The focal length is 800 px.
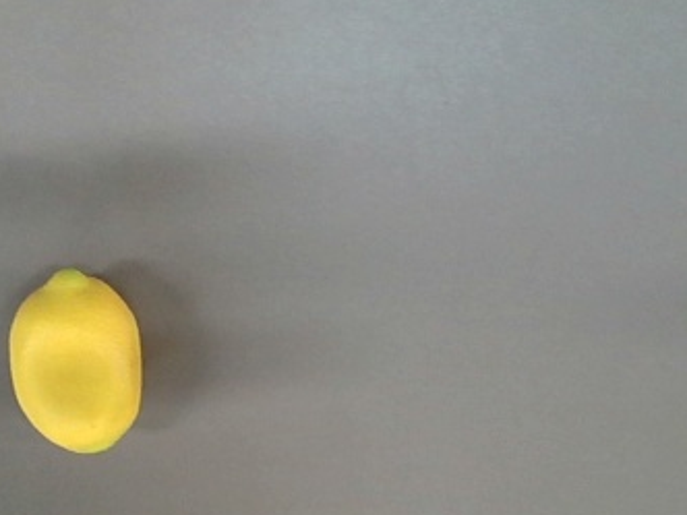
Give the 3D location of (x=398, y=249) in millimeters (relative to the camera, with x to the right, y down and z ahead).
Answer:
(27, -4, 415)

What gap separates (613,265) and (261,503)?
0.227m

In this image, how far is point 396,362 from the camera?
0.427m

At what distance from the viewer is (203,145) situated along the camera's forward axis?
0.394 meters

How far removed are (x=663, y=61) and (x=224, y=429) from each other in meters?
0.291

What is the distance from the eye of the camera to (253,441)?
428 millimetres

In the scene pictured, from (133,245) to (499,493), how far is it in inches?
9.52

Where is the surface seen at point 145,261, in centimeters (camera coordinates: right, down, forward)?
(-10.1, 0.2, 40.3)

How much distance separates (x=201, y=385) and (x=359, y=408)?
0.279ft

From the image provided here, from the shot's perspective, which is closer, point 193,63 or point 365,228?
point 193,63

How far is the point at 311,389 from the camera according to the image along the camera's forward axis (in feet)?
1.396

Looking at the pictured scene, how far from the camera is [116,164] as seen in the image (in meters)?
0.391

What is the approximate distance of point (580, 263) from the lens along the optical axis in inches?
16.79

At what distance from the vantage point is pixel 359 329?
42.1cm

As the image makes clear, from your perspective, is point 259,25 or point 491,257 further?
point 491,257

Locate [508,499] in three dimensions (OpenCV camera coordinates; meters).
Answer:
(0.091, 0.135, 0.450)

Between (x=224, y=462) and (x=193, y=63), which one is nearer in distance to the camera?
(x=193, y=63)

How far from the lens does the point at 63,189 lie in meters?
0.391

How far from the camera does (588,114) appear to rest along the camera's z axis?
1.349ft

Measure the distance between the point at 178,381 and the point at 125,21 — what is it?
183 millimetres
